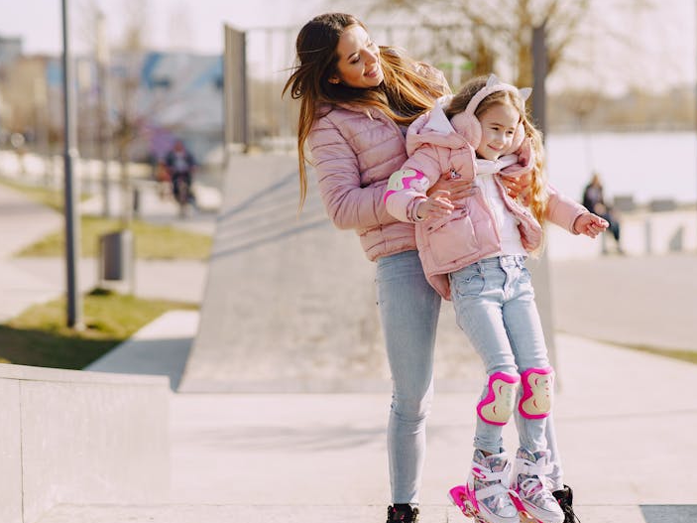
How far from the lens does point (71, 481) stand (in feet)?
14.6

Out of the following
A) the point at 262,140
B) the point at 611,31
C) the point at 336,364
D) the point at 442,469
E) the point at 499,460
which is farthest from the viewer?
the point at 611,31

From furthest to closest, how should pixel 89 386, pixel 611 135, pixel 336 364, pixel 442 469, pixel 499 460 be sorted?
1. pixel 611 135
2. pixel 336 364
3. pixel 442 469
4. pixel 89 386
5. pixel 499 460

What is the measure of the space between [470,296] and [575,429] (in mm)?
5228

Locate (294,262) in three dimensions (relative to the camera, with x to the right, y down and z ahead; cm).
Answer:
(-49, 1, 1030)

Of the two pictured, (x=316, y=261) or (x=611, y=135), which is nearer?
(x=316, y=261)

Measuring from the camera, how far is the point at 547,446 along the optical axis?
354 centimetres

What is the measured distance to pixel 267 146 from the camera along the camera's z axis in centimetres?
1215

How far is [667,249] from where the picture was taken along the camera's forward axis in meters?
28.7

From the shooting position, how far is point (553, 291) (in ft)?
60.2

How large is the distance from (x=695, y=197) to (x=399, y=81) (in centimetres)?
5253

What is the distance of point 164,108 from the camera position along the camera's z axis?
4307 centimetres

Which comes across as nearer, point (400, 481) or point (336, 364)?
point (400, 481)

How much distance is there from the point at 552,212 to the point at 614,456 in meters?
4.34

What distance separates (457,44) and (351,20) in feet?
29.7

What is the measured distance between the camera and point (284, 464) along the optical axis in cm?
751

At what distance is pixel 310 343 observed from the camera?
9849mm

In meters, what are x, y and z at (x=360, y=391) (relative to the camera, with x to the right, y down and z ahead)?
(0.10, 1.09, 9.50)

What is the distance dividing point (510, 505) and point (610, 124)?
90.5ft

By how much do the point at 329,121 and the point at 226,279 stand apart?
22.3 feet

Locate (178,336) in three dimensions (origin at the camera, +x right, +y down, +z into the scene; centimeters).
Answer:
(-183, 81, 1226)

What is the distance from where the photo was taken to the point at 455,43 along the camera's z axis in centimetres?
1224

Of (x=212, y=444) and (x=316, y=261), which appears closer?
(x=212, y=444)
